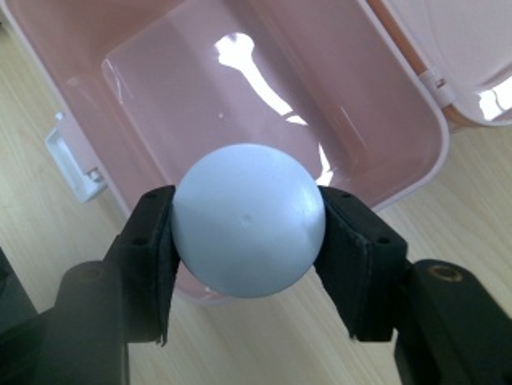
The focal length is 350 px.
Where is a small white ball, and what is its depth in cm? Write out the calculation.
Position in the image: (248, 215)
Endpoints: (171, 220), (324, 220)
Span in the image = 324 - 171 = 153 px
True span: about 4.0 cm
Distance from the camera = focal length * true span / span in the image = 350 * 4.0 / 153 = 9.2 cm
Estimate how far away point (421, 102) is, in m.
0.174
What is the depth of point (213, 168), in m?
0.093
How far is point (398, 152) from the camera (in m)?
0.215
